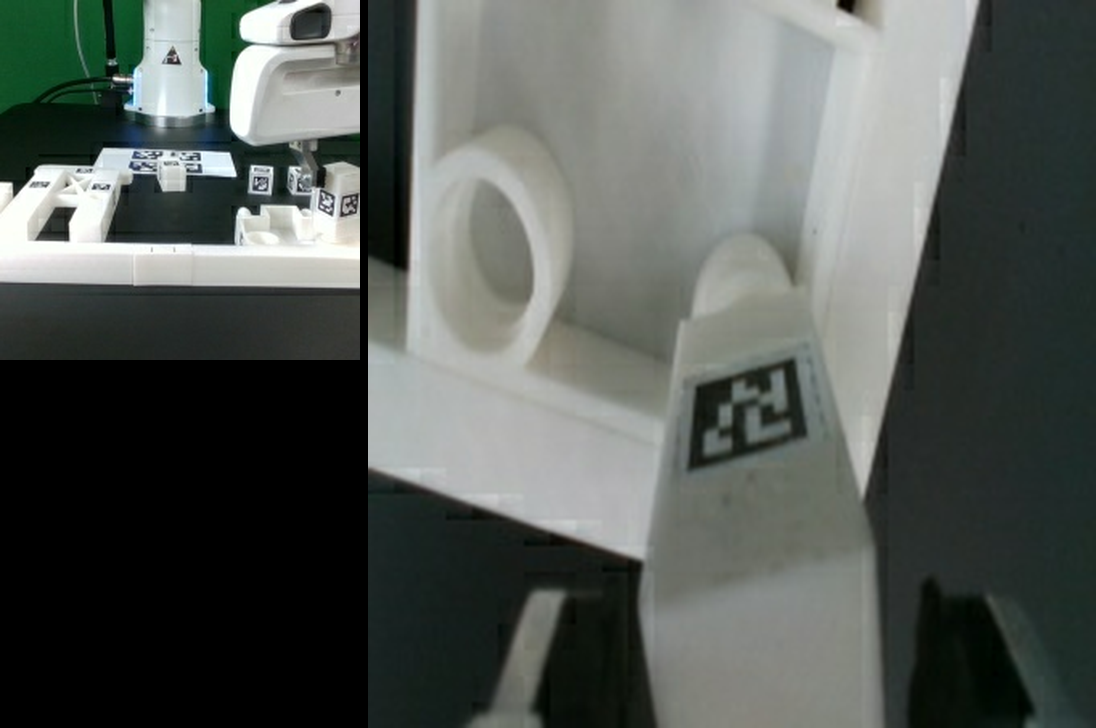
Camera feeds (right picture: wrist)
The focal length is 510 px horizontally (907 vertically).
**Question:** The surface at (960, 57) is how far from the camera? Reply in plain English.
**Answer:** The surface at (960, 57) has a depth from the camera of 12.1 cm.

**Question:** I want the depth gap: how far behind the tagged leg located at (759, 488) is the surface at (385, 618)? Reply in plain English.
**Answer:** Measured from the camera, the surface at (385, 618) sits behind the tagged leg located at (759, 488) by 9.9 cm.

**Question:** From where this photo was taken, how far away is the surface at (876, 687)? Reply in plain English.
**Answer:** By my estimate, the surface at (876, 687) is 7.1 cm from the camera.

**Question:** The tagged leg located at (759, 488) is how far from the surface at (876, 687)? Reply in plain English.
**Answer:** The segment joining the surface at (876, 687) and the tagged leg located at (759, 488) has a length of 2.2 cm.

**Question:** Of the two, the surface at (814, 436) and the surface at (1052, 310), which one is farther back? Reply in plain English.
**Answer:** Ranking the surface at (814, 436) and the surface at (1052, 310) by depth, the farther comes out as the surface at (1052, 310).

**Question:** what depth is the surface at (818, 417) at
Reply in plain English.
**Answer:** The surface at (818, 417) sits 8.7 cm from the camera.

